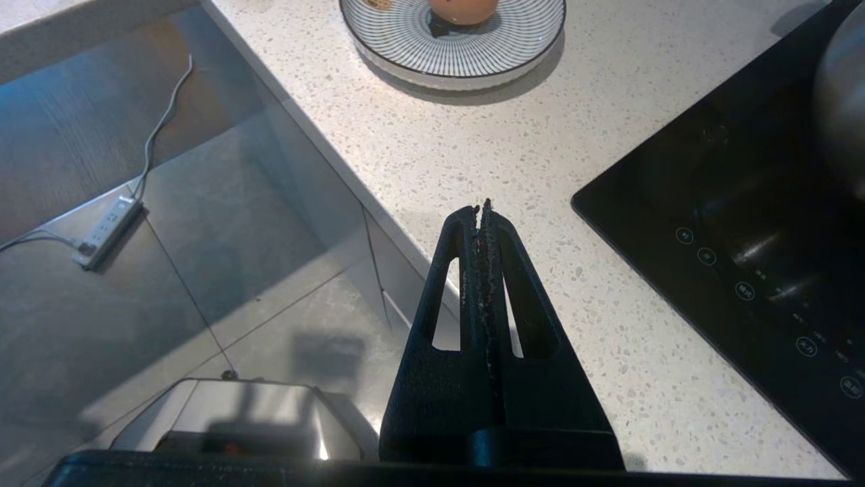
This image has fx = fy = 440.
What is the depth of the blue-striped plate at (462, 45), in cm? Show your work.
Real size ≈ 14.6 cm
Endpoints: (356, 45), (552, 45)
Size in pixels = 552 − 356 = 196 px
Distance from the camera = focal length × real size ÷ size in pixels = 440 × 14.6 ÷ 196 = 32.8 cm
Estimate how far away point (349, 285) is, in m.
1.16
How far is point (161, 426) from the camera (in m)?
0.75
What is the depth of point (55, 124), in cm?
130.1
